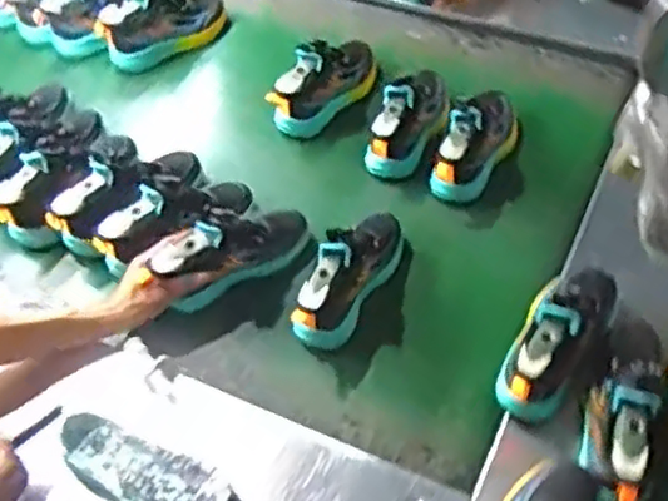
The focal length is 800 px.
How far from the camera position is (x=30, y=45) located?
1.222 meters

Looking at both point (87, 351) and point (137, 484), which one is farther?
point (87, 351)

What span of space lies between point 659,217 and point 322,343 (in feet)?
1.667

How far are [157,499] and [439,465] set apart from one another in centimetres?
29.0

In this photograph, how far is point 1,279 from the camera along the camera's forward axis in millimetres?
1018

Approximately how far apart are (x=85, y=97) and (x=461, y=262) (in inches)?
22.34

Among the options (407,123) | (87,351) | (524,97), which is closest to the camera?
(87,351)

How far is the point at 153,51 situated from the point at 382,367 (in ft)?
1.959

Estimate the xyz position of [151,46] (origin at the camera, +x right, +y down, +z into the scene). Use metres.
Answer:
(-0.266, -0.297, 1.183)

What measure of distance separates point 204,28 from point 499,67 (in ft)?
1.463

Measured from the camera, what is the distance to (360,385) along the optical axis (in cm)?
91.0

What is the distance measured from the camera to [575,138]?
1.088 meters

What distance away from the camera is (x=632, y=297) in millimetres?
906

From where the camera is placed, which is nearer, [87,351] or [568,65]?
[87,351]

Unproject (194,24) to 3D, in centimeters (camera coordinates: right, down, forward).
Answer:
(-20.6, -33.6, 120.1)

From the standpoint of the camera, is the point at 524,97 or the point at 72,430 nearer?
the point at 72,430

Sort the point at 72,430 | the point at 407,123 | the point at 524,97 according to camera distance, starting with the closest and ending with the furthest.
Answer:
the point at 72,430
the point at 407,123
the point at 524,97

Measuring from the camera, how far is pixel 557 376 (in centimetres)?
81.4

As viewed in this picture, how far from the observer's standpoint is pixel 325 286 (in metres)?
0.885

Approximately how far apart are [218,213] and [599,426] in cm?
47.4

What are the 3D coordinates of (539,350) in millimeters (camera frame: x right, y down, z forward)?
(203, 99, 784)

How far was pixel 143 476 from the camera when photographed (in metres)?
0.813

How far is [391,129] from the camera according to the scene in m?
1.022
